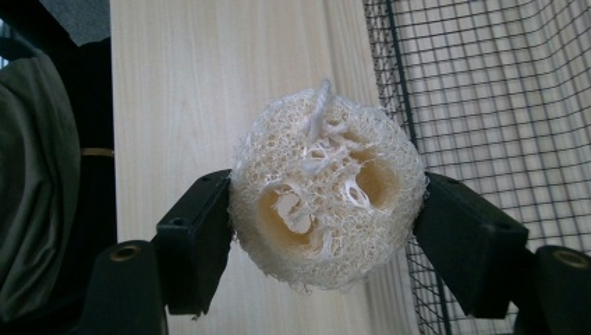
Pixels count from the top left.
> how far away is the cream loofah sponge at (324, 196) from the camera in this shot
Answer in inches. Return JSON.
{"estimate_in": 3.0}
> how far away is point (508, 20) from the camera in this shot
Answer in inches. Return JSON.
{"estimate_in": 10.3}
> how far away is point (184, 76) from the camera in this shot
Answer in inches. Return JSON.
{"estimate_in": 11.2}
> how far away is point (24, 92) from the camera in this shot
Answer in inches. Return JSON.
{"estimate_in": 14.2}
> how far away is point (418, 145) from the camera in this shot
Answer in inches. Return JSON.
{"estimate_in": 10.0}
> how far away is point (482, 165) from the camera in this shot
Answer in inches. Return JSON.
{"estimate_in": 9.7}
